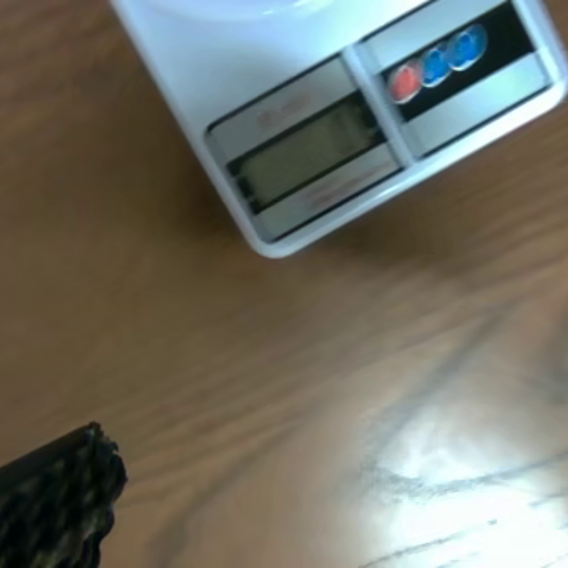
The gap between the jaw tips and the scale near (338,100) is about 16 cm.
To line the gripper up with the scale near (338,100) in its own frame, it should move 1 cm left and 5 cm up.
